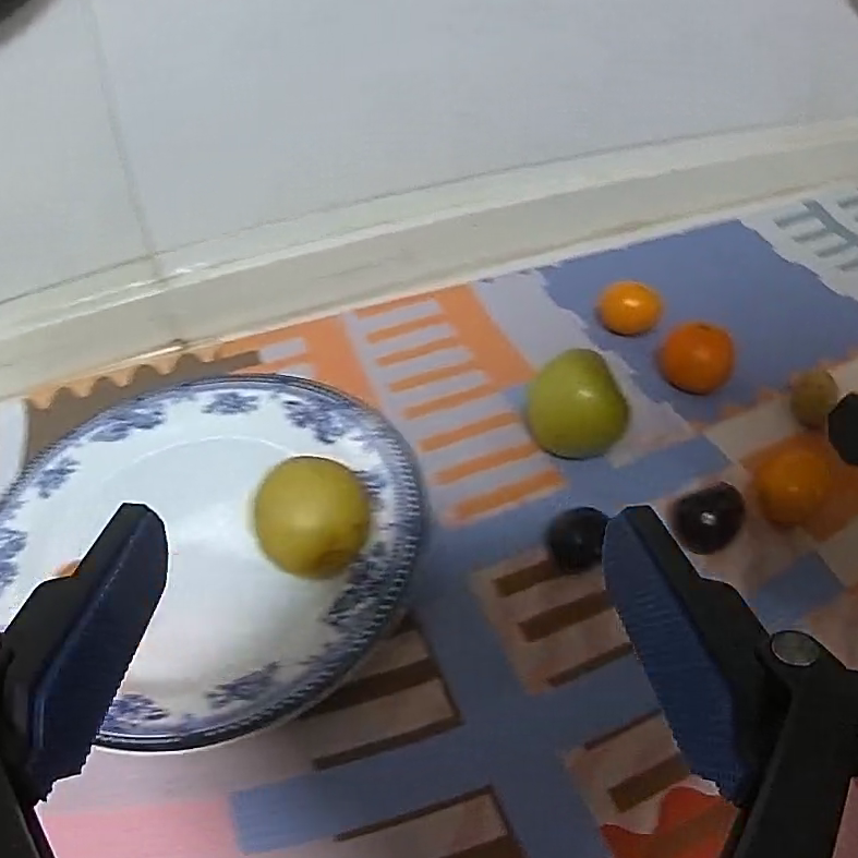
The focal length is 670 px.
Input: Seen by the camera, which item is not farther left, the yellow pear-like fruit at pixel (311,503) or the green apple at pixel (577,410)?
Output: the green apple
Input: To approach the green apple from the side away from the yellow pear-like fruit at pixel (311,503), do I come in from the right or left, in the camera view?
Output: right
